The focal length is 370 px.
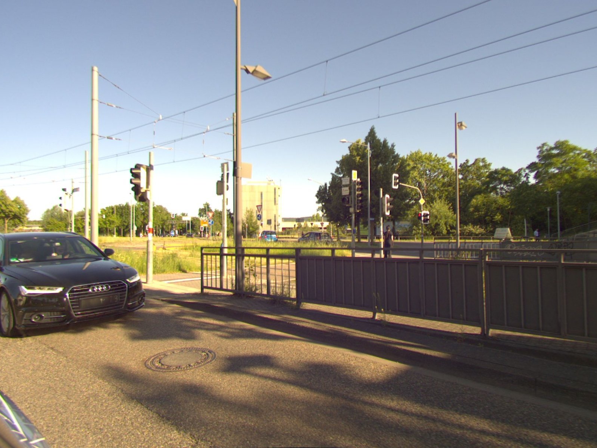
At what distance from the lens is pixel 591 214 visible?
53004 millimetres

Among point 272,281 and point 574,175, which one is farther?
point 574,175

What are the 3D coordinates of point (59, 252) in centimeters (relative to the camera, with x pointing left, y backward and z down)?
(526, -827, 62)

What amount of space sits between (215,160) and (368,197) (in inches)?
687

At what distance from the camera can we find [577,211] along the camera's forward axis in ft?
185

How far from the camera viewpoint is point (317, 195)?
49.0 metres

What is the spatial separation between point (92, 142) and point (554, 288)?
18573 mm

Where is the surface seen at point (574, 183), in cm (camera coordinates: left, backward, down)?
(-4221, -5654, -607)

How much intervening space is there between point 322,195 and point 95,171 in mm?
34175

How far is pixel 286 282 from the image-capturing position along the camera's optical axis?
10.3m

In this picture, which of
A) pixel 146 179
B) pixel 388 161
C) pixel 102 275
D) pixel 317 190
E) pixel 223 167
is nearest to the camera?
pixel 102 275

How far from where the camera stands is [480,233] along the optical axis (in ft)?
192

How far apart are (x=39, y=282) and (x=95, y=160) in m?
13.2

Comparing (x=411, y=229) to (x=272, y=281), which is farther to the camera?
(x=411, y=229)

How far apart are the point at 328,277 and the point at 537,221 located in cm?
6252

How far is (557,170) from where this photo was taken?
58361 mm

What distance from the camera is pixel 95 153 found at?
56.7 ft

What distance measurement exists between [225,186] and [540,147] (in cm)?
6701

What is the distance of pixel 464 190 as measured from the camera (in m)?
66.6

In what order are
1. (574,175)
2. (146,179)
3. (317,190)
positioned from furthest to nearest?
1. (574,175)
2. (317,190)
3. (146,179)

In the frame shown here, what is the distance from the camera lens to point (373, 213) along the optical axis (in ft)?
123

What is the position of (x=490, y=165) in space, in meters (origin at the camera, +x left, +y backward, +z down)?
(-37.33, -71.86, -11.03)

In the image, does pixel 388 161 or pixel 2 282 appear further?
pixel 388 161
